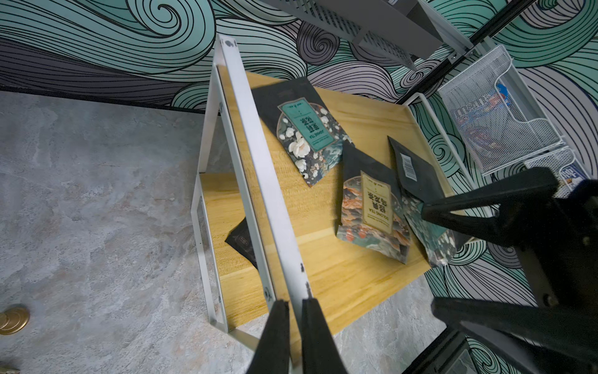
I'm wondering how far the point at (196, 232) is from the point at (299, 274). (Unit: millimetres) 376
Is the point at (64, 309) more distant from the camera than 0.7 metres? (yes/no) No.
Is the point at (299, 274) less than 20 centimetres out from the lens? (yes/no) Yes.
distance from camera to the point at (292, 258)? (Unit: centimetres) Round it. 11
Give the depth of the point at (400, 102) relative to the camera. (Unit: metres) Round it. 0.80
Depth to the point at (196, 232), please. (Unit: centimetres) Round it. 42
